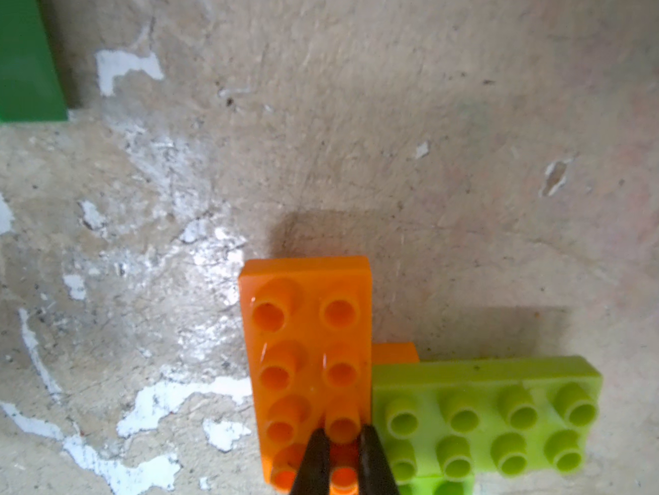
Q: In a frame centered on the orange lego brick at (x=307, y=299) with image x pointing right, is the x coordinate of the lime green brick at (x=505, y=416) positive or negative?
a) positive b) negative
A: a
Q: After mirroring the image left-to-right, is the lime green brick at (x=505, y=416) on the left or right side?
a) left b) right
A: a
